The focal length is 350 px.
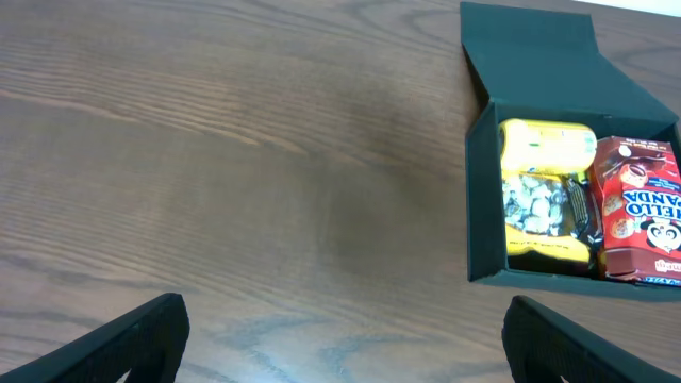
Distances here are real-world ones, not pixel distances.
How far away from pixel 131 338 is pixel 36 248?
16.54 inches

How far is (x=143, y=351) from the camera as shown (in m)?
0.077

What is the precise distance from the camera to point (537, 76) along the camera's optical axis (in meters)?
0.420

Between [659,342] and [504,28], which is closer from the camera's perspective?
[659,342]

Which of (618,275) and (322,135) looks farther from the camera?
(322,135)

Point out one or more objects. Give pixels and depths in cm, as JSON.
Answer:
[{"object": "box", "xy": [484, 192], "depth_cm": 36.3}]

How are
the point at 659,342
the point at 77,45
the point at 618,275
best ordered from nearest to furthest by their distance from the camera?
1. the point at 618,275
2. the point at 659,342
3. the point at 77,45

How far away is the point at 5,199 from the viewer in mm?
393

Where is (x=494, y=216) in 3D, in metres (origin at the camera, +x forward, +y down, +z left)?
(0.333, 0.024, -0.145)

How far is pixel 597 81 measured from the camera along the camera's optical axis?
42.5cm

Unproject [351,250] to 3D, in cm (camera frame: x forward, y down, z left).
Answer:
(38.4, 6.5, -0.9)

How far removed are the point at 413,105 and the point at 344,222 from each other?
184mm

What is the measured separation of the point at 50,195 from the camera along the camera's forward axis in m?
0.396

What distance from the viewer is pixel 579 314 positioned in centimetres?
36.7

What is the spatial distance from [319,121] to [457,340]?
0.297m

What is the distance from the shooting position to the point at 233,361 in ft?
1.119

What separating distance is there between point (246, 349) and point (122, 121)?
319 millimetres

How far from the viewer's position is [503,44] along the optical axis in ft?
1.626
